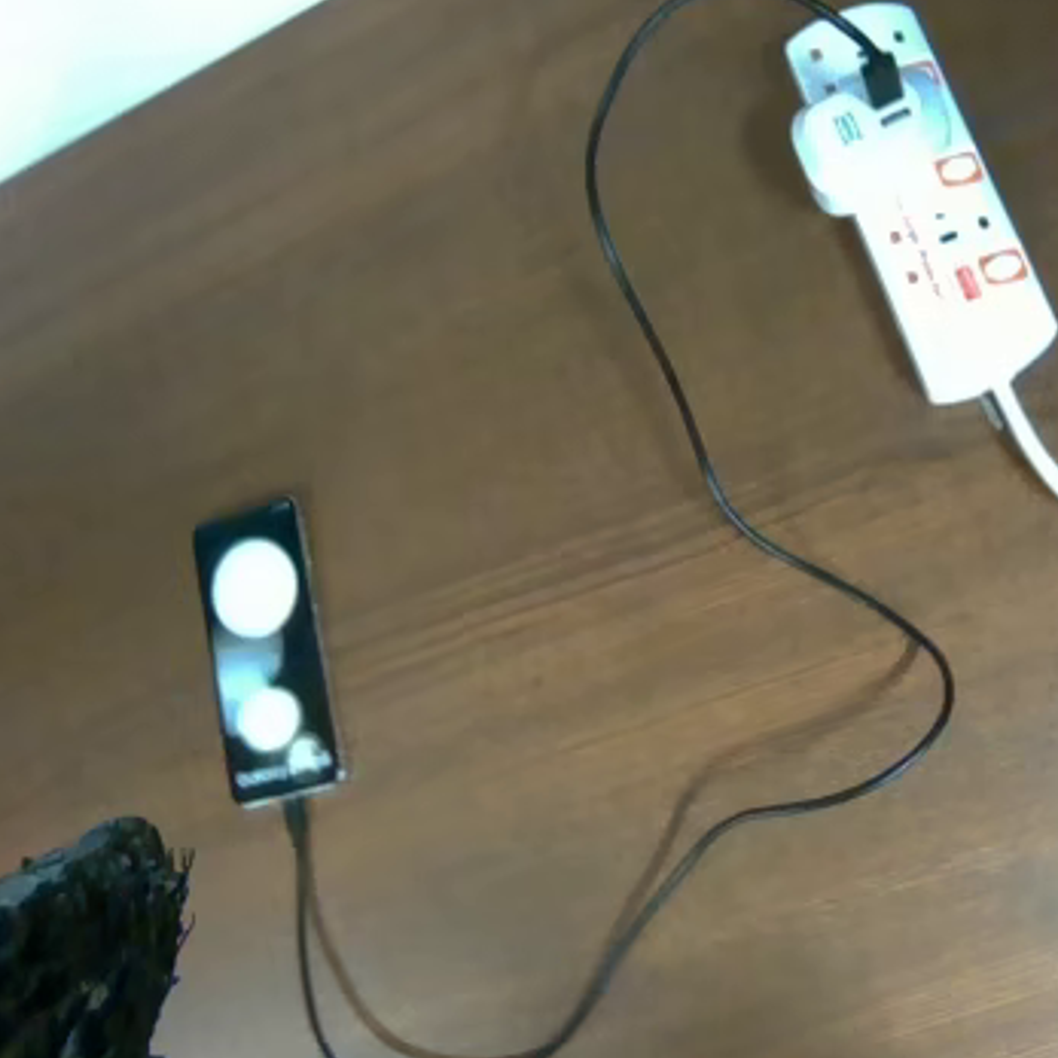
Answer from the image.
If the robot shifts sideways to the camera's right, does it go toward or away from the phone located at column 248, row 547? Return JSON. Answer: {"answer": "away from"}
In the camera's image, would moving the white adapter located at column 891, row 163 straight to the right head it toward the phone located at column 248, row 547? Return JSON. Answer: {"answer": "no"}
